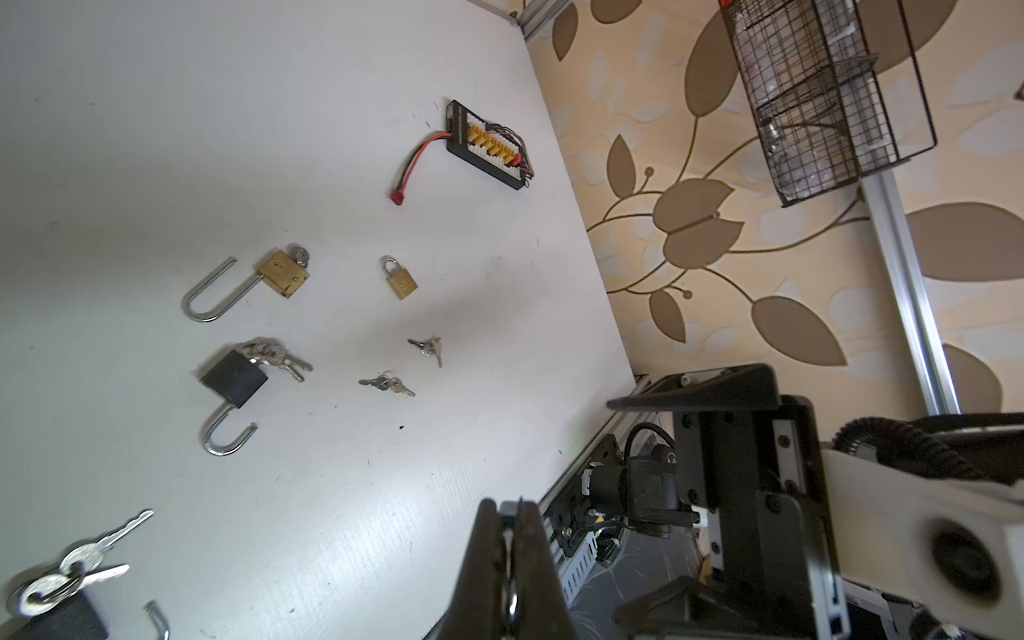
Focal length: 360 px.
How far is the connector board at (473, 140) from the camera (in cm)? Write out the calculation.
True size ~ 13.5 cm
Edge pixels: (447, 122), (522, 173)
Apparent size = sqrt((522 - 447)**2 + (173 - 122)**2) = 91 px
Distance from the camera = focal length * true size / apparent size = 360 * 13.5 / 91 = 53.4 cm
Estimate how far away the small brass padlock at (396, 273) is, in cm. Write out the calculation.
True size ~ 4.7 cm
Edge pixels: (384, 256), (410, 294)
Apparent size = sqrt((410 - 384)**2 + (294 - 256)**2) = 46 px
Distance from the camera = focal length * true size / apparent size = 360 * 4.7 / 46 = 36.8 cm
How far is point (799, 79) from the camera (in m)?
0.497
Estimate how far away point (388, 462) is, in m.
0.342
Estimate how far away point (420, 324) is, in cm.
39.7
